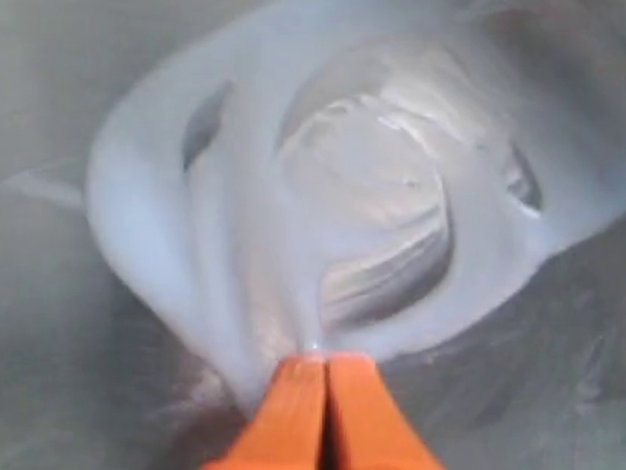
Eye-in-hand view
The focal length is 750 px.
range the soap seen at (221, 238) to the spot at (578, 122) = 6.8cm
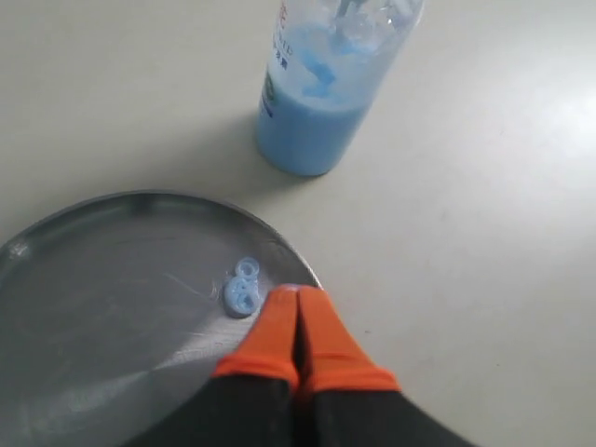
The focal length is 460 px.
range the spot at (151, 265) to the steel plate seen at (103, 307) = 4.2cm
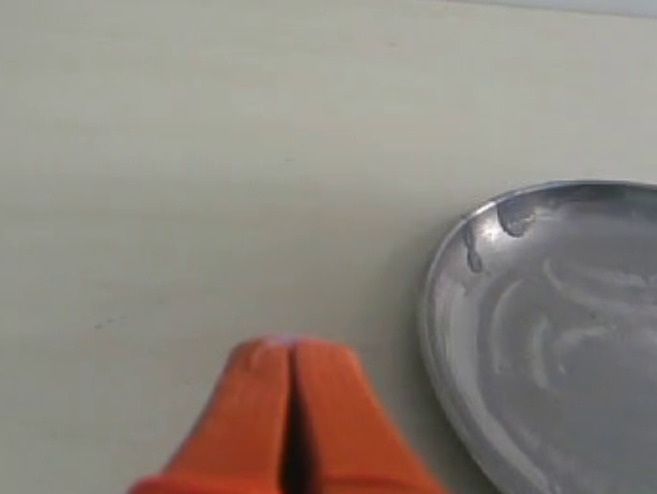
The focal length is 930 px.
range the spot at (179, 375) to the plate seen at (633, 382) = 18.0cm
